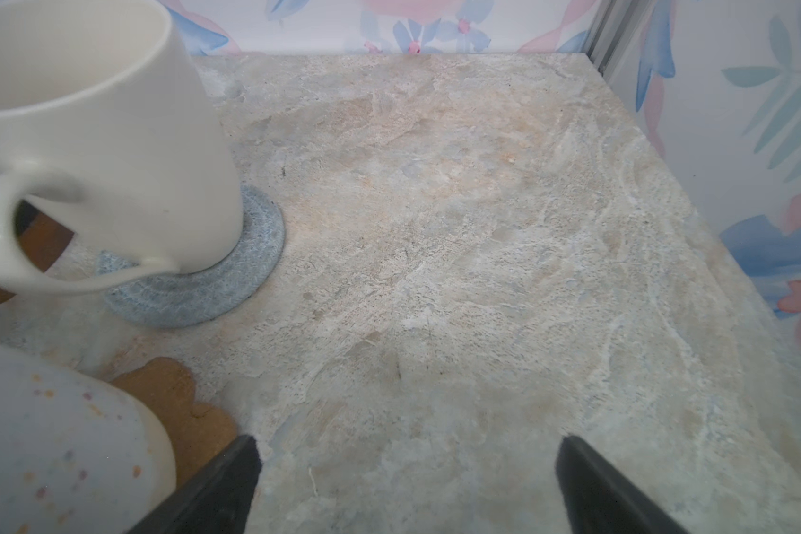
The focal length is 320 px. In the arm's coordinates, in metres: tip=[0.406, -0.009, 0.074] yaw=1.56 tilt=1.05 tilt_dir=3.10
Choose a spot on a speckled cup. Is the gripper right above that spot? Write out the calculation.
Speckled cup: pixel (74, 446)
Spot straight below the gripper: (397, 468)
Gap right in the picture ≈ -0.087 m
Gap up in the picture ≈ 0.001 m
Picture right, in the arm's axes = (cos(yaw), sin(yaw)) = (cos(1.56), sin(1.56)) = (0.011, 1.000)
Picture up, in the arm's axes = (-sin(yaw), cos(yaw)) = (-1.000, 0.011)
Move = gap right · picture right + gap up · picture up = -0.087 · (0.011, 1.000) + 0.001 · (-1.000, 0.011) = (-0.002, -0.087) m
Goal = tip + move = (0.406, -0.009) + (-0.002, -0.087) = (0.404, -0.096) m
Distance to move = √((-0.002)² + (-0.087)²) = 0.087 m
Lined up (within 0.02 m)? 0.087 ≥ 0.02, so no
